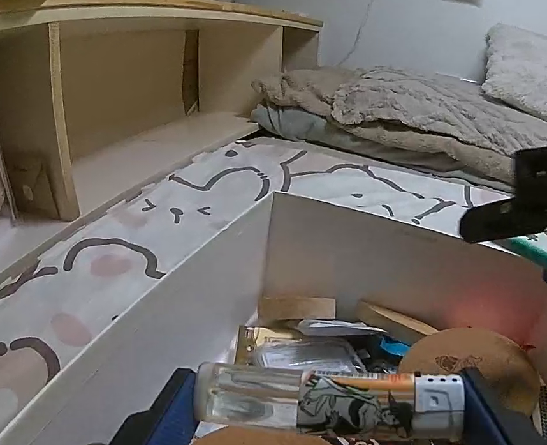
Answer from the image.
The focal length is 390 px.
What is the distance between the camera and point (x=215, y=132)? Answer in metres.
Close to 0.855 m.
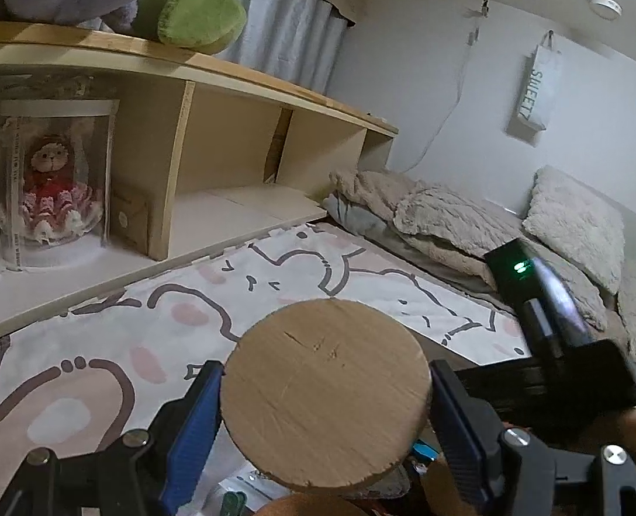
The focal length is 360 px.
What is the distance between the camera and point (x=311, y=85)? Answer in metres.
Close to 1.204 m.
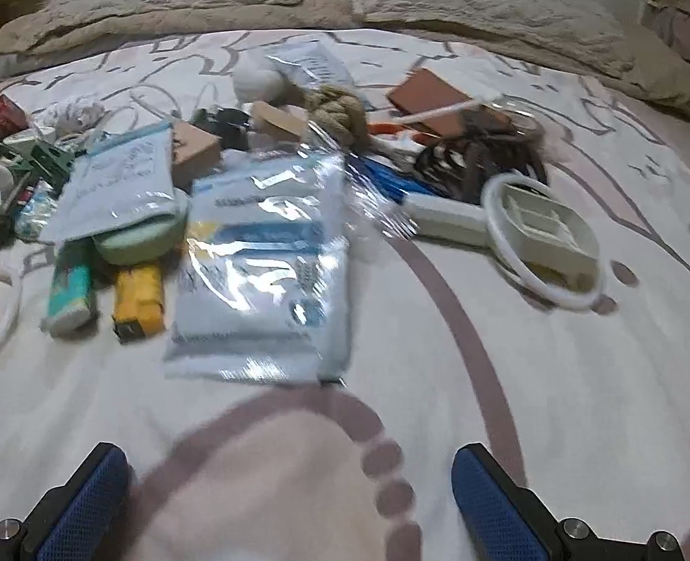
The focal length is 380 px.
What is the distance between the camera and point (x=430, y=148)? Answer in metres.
Close to 0.221 m.
